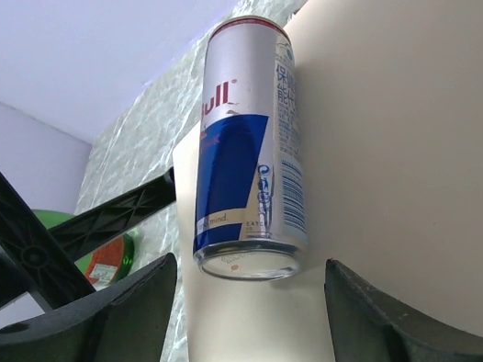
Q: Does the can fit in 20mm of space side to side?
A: No.
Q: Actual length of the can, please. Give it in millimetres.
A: About 130mm.
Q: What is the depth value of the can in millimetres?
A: About 135mm.
